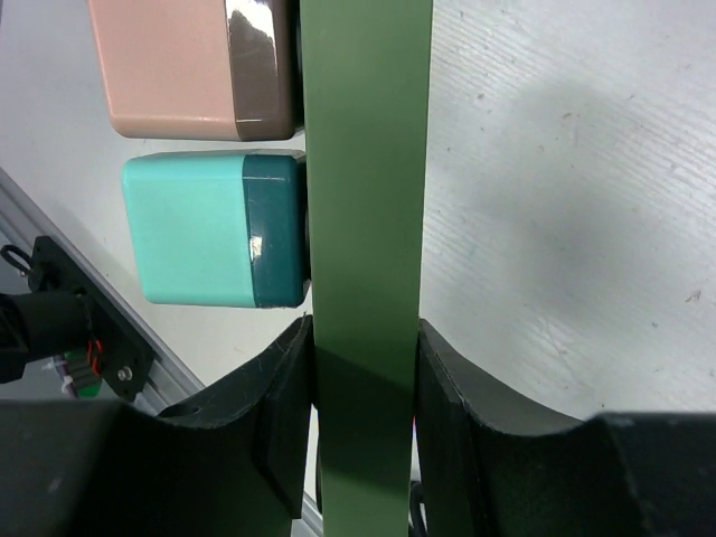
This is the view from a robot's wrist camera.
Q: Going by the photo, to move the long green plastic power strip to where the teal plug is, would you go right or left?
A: left
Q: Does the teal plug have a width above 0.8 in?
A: yes
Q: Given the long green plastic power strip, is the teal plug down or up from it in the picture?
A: down
